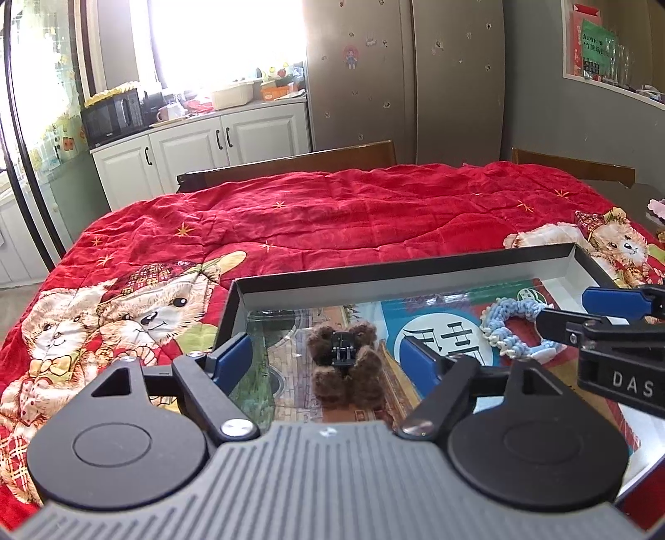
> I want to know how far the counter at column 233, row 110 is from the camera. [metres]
~1.41 meters
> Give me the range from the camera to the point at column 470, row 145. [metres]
~1.25 meters
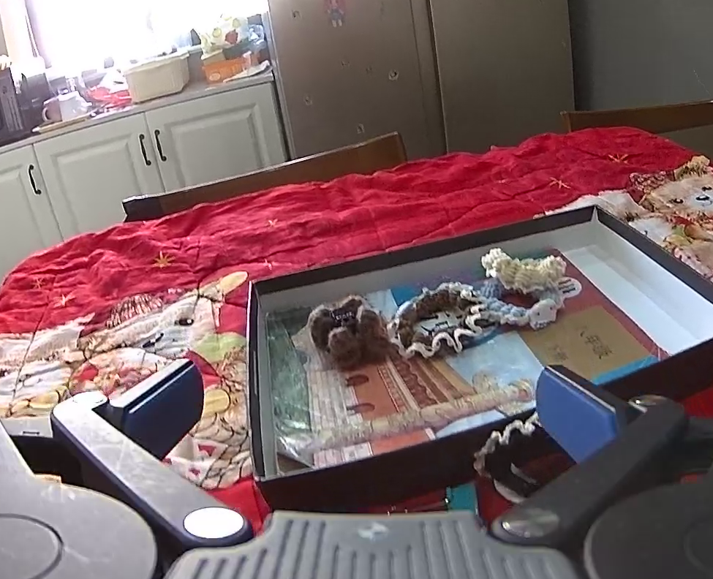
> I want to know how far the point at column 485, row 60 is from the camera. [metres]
~1.46 meters
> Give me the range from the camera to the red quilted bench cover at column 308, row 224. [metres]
~0.60 meters
